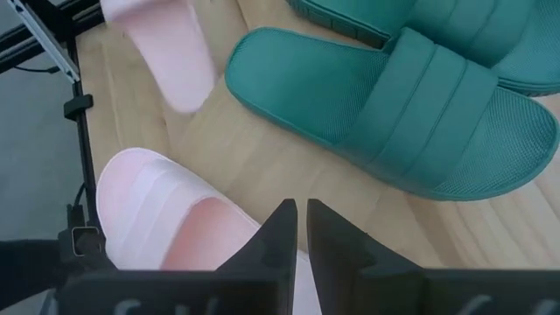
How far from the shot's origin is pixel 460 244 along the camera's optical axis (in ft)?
1.116

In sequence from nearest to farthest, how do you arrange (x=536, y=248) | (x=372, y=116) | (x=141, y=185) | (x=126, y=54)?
(x=372, y=116)
(x=141, y=185)
(x=536, y=248)
(x=126, y=54)

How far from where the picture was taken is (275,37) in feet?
0.849

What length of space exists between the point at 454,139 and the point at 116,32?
24.24 inches

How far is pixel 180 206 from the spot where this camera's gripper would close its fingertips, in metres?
0.131

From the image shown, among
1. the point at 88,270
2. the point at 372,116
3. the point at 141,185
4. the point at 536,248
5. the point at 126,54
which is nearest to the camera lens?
the point at 372,116

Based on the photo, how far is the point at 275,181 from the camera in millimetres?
259

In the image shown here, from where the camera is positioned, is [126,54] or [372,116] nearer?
[372,116]

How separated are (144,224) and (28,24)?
52.5cm

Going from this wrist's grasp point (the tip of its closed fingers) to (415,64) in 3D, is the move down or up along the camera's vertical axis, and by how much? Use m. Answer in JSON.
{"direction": "up", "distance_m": 0.083}

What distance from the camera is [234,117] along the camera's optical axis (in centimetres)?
28.5

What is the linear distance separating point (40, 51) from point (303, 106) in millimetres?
670

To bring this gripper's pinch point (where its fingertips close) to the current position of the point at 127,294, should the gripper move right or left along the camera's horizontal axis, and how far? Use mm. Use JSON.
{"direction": "left", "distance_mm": 29}

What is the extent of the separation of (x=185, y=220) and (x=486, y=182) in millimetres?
219

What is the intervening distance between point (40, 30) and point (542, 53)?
27.66 inches

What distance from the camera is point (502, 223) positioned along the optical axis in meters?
0.336

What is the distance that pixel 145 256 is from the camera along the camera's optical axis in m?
0.208

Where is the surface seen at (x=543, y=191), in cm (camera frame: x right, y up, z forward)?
(31.8, -3.8, 33.5)

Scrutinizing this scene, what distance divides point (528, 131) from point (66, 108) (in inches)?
26.21

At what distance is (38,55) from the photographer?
0.607 metres

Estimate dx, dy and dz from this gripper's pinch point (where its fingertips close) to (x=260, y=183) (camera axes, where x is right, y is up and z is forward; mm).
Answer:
(-27, -3, 153)

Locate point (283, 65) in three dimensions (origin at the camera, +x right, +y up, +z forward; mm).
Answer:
(5, 83, 250)

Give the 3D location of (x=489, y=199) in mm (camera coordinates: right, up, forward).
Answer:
(260, -50, 345)

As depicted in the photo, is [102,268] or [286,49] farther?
[102,268]

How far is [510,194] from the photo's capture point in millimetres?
342

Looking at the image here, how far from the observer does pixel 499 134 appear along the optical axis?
0.202 metres

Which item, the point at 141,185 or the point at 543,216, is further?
the point at 543,216
